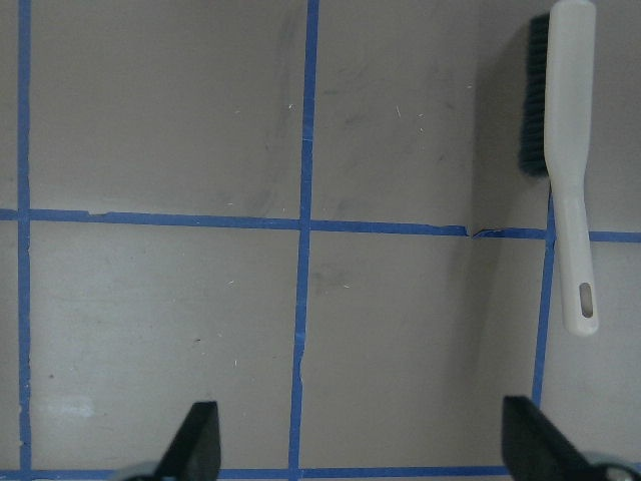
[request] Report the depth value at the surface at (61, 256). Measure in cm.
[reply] 40.8 cm.
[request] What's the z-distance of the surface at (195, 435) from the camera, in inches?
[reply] 4.8 in.
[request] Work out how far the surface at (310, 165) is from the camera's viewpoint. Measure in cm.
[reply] 42.1 cm.
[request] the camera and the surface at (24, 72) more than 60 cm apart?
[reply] No.
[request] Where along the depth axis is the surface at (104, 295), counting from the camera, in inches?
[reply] 16.3 in.
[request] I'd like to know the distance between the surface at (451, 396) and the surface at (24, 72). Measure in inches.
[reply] 19.0 in.
